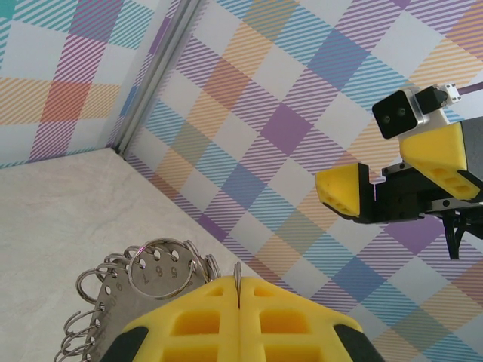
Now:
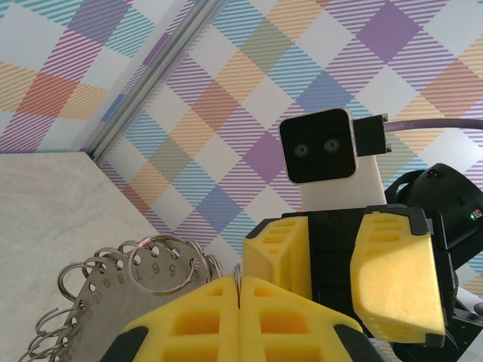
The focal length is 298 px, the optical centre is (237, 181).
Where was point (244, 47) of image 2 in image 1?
[247, 18]
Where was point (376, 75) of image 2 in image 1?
[393, 24]
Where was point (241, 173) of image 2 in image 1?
[261, 149]
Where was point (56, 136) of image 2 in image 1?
[81, 137]
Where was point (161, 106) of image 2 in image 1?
[174, 92]
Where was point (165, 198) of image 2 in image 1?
[191, 182]
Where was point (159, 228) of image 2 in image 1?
[189, 210]
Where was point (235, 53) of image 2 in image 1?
[239, 25]
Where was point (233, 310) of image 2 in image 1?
on the gripper
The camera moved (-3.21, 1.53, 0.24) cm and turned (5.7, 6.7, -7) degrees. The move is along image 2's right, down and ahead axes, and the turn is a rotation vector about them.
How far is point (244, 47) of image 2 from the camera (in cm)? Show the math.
Same point in image 1: (247, 18)
Lens distortion: small
With the camera's turn undone = (247, 18) rotated by (-5.7, -6.7, 7) degrees = (230, 55)
Shift in x = 230 − 244 = -14 px
Pixels from centre = 230 − 237 = -7 px
Depth = (focal length × move right − pixels from centre × move ahead) ÷ shift = (298 × (-3.21) − (-7) × 0.24) ÷ (-14) = (-956.58 − (-1.68)) ÷ (-14) = -954.9 ÷ (-14) = 68.2 cm
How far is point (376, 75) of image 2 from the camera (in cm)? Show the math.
Same point in image 1: (393, 24)
Lens distortion: small
With the camera's turn undone = (393, 24) rotated by (-5.7, -6.7, 7) degrees = (360, 83)
Shift in x = 360 − 376 = -16 px
Pixels from centre = 360 − 237 = 123 px
Depth = (focal length × move right − pixels from centre × move ahead) ÷ shift = (298 × (-3.21) − 123 × 0.24) ÷ (-16) = (-956.58 − 29.52) ÷ (-16) = -986.1 ÷ (-16) = 61.6 cm
